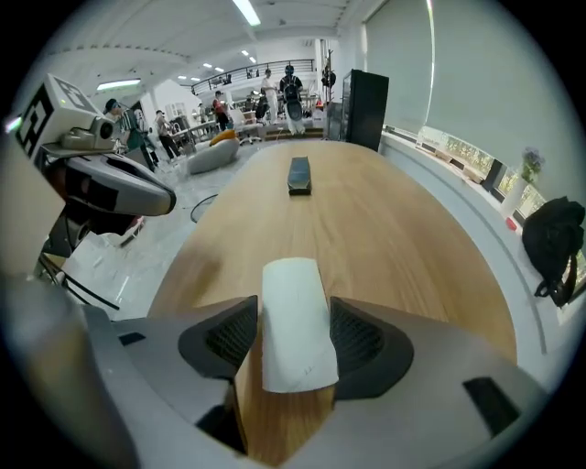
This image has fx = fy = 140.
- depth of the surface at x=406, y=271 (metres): 0.13
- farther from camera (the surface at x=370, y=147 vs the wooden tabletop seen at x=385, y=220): surface at x=370, y=147
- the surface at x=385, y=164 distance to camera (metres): 0.37
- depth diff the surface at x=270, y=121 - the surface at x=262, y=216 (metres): 3.38
